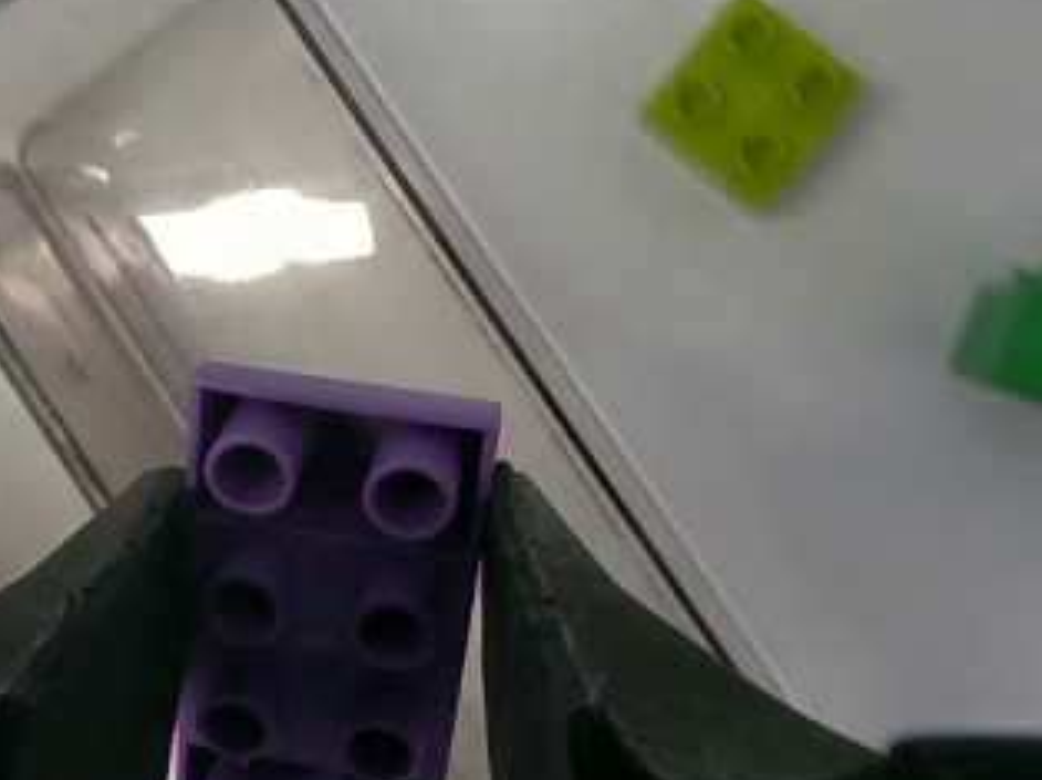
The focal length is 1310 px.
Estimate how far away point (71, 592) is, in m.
0.104
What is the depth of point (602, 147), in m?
0.276
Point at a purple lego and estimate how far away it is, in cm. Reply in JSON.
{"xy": [340, 549], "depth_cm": 13.9}
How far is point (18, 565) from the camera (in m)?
0.301
